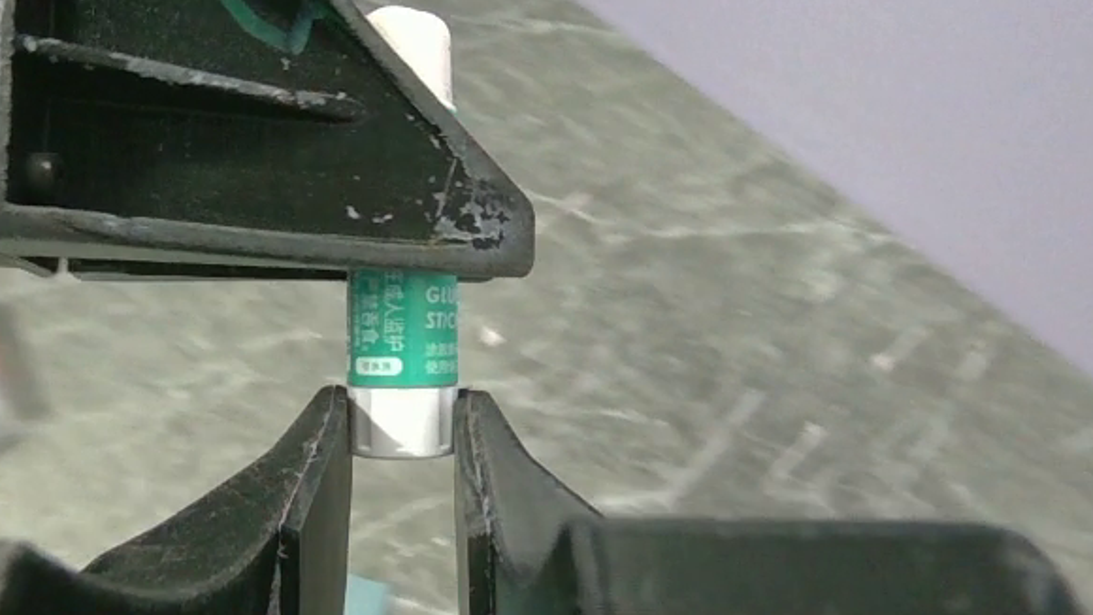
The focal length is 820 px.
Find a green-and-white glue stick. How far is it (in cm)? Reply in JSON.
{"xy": [402, 300], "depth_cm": 13.3}
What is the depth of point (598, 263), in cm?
56.5
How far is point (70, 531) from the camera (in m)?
0.48
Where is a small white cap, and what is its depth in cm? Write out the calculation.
Location: (402, 417)
Endpoints: (404, 389), (404, 457)
Span in the image = 457 − 389 = 68 px
True span ≈ 1.1 cm
Distance from the camera = focal length × true span / span in the image = 820 × 1.1 / 68 = 13.3 cm
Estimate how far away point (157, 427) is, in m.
0.51
